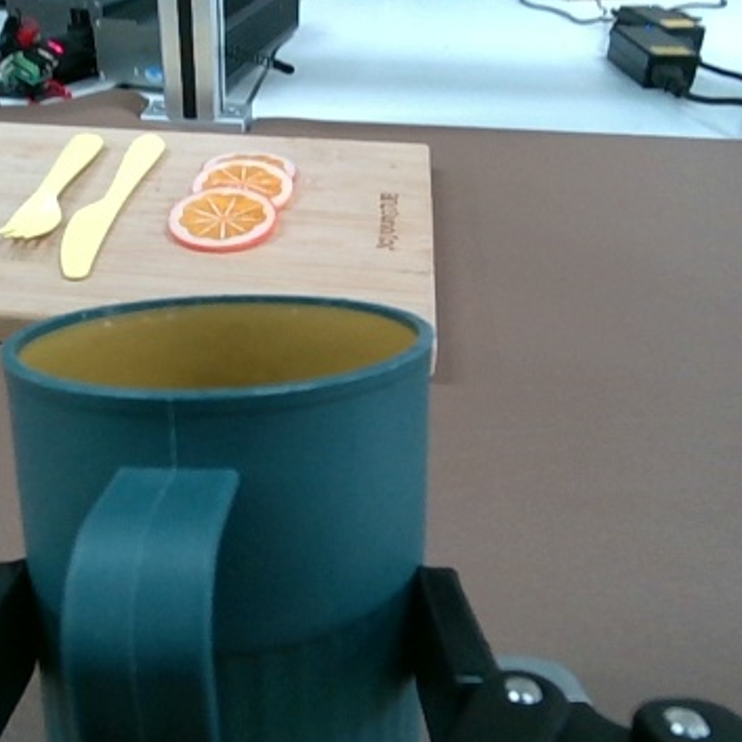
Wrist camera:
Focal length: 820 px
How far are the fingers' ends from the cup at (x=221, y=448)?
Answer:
2.6 inches
